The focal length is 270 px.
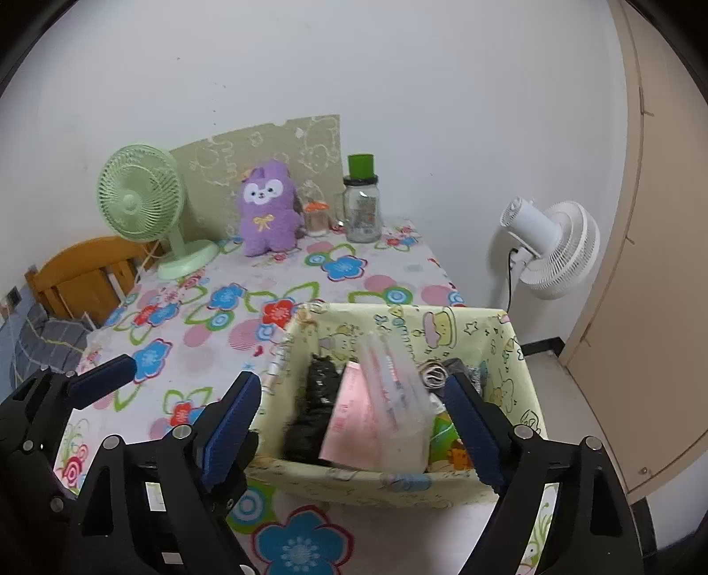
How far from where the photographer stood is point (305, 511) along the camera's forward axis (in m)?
0.18

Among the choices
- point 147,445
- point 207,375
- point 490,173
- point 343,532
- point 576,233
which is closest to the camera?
point 147,445

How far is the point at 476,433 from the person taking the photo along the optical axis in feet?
0.26

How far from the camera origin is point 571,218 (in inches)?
19.49

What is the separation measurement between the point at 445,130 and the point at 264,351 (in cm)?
63.9

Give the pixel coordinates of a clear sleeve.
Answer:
(394, 398)

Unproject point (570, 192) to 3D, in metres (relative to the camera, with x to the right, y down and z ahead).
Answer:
(0.729, -0.370, 0.636)

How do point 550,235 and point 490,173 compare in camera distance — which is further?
point 490,173

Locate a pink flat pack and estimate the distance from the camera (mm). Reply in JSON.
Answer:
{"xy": [354, 420], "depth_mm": 185}

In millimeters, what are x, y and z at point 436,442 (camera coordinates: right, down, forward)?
(68, 112, 192)

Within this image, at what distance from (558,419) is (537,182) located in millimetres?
958

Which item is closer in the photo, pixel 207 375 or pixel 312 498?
pixel 312 498

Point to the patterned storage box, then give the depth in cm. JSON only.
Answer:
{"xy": [398, 482], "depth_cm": 12.2}

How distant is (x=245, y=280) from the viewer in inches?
19.31

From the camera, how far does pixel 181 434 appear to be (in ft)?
0.23

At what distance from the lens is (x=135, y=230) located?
0.41 metres

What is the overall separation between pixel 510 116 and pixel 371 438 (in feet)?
2.62

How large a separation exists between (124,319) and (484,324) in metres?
0.62

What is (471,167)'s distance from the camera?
609 millimetres

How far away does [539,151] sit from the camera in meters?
0.56
